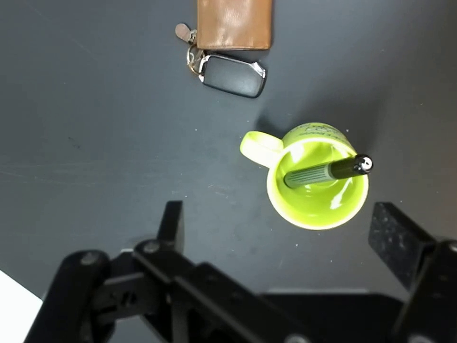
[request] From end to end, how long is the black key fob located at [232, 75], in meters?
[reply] 0.074m
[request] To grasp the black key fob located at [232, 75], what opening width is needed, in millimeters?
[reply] 35mm
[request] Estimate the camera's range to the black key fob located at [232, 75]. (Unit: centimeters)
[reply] 38.4cm
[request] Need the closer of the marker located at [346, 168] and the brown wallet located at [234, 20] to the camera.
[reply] The marker
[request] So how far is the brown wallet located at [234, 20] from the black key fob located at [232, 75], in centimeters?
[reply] 5.6cm
